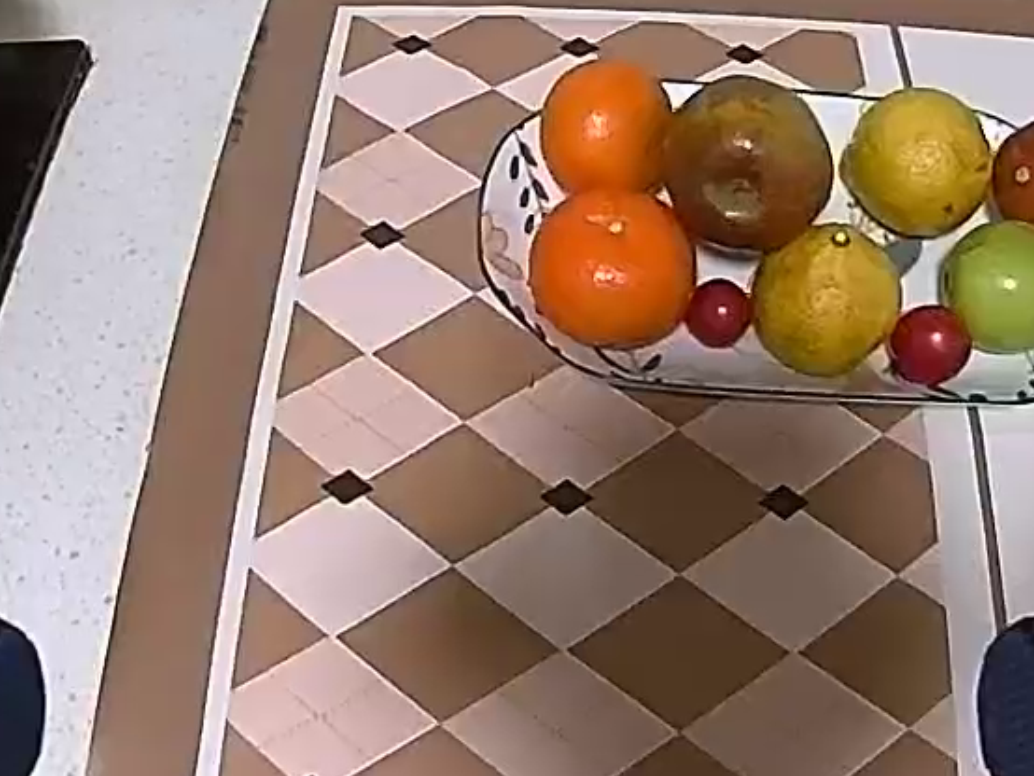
- Would pulling the green apple toward the brown pear mean dragging it to the left in the image?
- yes
- Someone named the side of the green apple that the brown pear is on and got it wrong. Which side did they name, left or right?
- right
